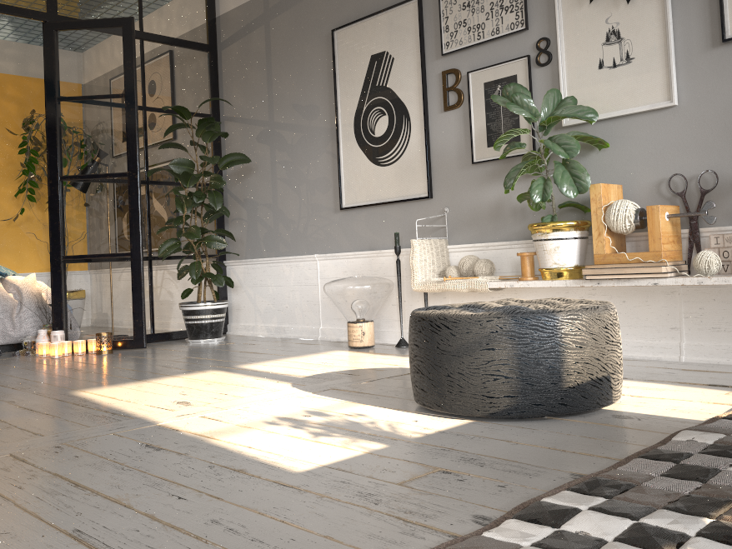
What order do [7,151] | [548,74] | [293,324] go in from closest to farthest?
[548,74]
[293,324]
[7,151]

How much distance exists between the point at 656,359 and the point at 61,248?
388 cm

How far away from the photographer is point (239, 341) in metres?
5.39

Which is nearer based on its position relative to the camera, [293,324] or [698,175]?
[698,175]

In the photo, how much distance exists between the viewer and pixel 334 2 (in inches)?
196

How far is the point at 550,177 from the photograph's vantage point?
142 inches

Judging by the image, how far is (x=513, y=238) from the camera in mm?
4010

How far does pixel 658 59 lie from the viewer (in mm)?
3348

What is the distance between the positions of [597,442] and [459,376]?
0.49m

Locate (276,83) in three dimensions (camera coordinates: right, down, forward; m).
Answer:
(-0.67, -1.43, 5.48)

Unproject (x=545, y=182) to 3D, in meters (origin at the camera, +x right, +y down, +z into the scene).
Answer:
(0.84, -0.43, 3.44)

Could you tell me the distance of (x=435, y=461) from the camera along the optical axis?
6.22 feet

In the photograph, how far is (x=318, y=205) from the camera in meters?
5.19

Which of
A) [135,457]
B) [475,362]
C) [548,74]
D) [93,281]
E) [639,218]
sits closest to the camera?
[135,457]

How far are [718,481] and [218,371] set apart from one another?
8.95ft

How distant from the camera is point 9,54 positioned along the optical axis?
24.4 feet

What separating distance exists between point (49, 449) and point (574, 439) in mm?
1539

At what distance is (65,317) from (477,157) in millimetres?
3031

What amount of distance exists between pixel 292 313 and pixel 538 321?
3.36 meters

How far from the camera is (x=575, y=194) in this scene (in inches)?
132

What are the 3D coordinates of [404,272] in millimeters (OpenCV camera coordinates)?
(242, -12, 4607)

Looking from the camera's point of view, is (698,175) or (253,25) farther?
(253,25)

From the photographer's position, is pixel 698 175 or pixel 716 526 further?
pixel 698 175
